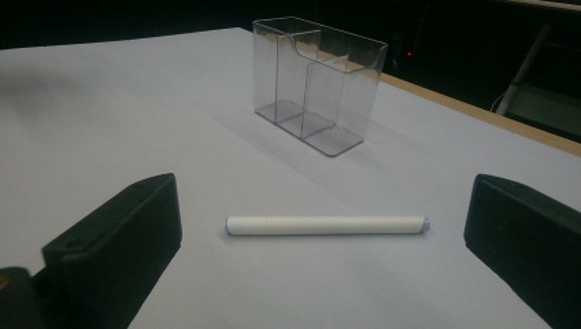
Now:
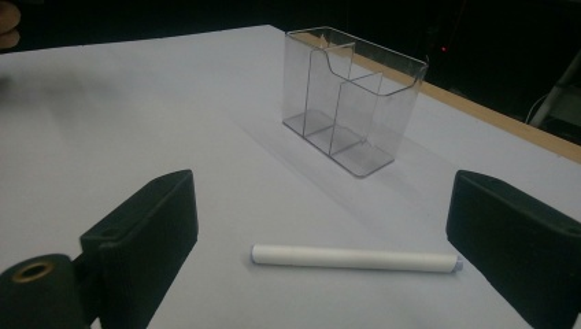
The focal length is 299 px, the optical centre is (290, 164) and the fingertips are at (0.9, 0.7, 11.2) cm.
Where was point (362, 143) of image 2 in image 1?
[332, 126]
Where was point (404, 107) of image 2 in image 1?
[369, 84]
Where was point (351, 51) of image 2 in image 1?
[317, 38]
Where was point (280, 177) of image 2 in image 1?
[253, 160]
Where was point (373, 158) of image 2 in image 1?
[343, 139]
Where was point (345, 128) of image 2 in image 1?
[315, 114]
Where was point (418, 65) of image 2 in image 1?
[379, 45]
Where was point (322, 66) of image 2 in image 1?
[289, 50]
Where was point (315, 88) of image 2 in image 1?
[284, 72]
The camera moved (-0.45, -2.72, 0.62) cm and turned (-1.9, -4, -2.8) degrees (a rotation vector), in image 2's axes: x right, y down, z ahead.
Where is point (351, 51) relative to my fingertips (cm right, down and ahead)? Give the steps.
In image 1: (317, 38)
Lens distortion: small
With the camera's turn undone = (317, 38) rotated by (1.9, 4, 2.8) degrees = (345, 27)
Parallax in y = 27 - 51 = -24 px
Pixels from centre = 27 - 164 = -137 px
Depth = (focal length * move down - pixels from centre * move ahead) / parallax = (299 * (-2.72) - (-137) * 0.62) / (-24) = (-813.28 - (-84.94)) / (-24) = -728.34 / (-24) = 30.3 cm
Right of the camera = (x - centre x) * depth / focal length = (351 - 290) * 30.3 / 299 = 6.2 cm
Down from the camera = (y - centre y) * depth / focal length = (51 - 164) * 30.3 / 299 = -11.5 cm
Offset = (right, down, depth) - fingertips = (6.2, -11.5, 30.3) - (0.9, 0.7, 11.2) = (5.3, -12.2, 19.1) cm
Is that point where the fingertips would close? no
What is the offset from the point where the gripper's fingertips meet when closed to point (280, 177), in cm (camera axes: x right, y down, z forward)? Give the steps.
In image 1: (253, 160)
Lens distortion: small
With the camera's turn undone = (253, 160) rotated by (1.9, 4, 2.8) degrees = (274, 149)
Parallax in y = 149 - 177 = -28 px
Pixels from centre = 149 - 164 = -15 px
Depth = (focal length * move down - pixels from centre * move ahead) / parallax = (299 * (-2.72) - (-15) * 0.62) / (-28) = (-813.28 - (-9.3)) / (-28) = -803.98 / (-28) = 28.7 cm
Right of the camera = (x - centre x) * depth / focal length = (280 - 290) * 28.7 / 299 = -1.0 cm
Down from the camera = (y - centre y) * depth / focal length = (177 - 164) * 28.7 / 299 = 1.2 cm
Offset = (right, down, depth) - fingertips = (-1.0, 1.2, 28.7) - (0.9, 0.7, 11.2) = (-1.9, 0.5, 17.5) cm
Is that point where the fingertips would close? no
